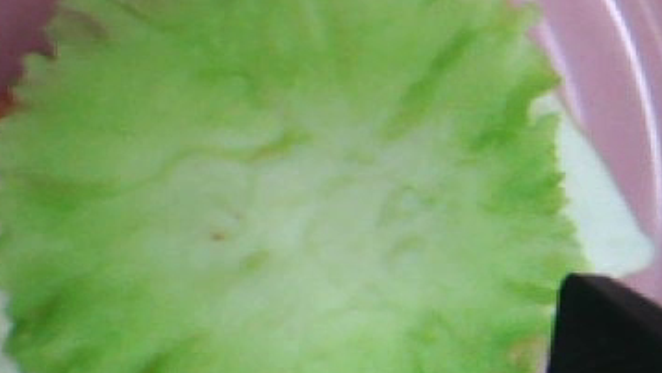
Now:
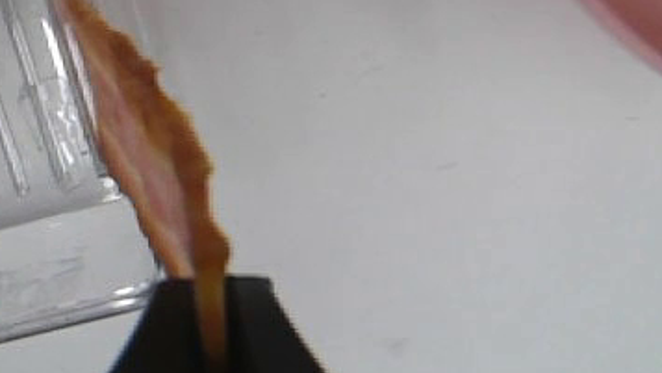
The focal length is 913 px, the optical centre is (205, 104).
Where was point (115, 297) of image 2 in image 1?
out of view
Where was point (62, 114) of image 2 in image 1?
out of view
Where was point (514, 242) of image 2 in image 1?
out of view
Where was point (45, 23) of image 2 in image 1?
out of view
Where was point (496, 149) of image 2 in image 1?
out of view
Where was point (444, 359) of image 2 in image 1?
out of view
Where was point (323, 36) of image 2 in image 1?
out of view
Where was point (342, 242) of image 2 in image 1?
out of view
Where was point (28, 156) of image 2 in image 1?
out of view
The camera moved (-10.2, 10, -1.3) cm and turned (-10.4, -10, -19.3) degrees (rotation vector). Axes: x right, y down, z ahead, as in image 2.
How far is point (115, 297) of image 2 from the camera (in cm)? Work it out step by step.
In image 1: out of view, so can't triangulate
Depth by eye ≈ 25.3 cm
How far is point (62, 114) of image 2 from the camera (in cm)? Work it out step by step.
In image 1: out of view, so can't triangulate
Depth by eye ≈ 23.7 cm
